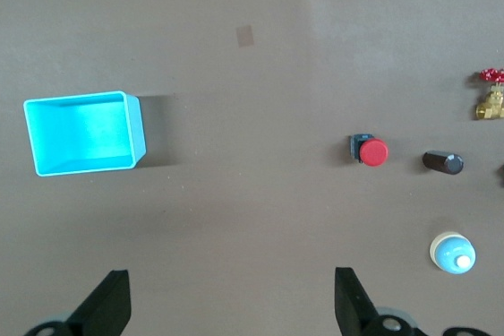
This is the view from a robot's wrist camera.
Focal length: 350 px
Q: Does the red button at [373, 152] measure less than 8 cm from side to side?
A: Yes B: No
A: A
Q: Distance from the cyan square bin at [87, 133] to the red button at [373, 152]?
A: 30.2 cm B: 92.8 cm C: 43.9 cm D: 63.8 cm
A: C
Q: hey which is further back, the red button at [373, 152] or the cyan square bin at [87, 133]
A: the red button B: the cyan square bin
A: B
